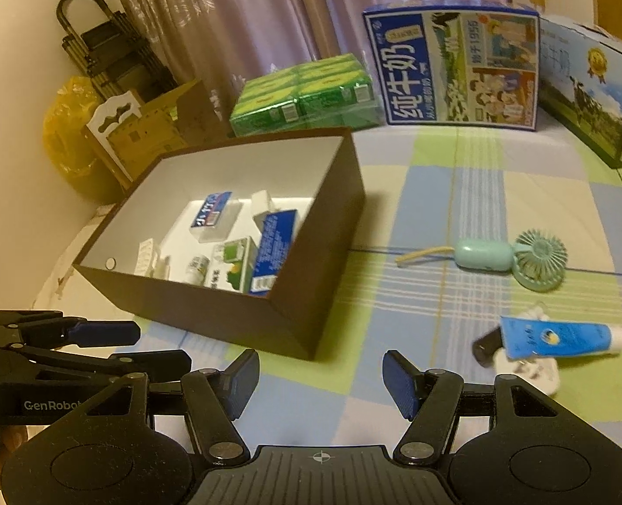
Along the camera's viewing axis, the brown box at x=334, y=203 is 13 inches out.
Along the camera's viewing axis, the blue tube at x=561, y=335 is 9 inches out.
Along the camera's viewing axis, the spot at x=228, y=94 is 67 inches out.
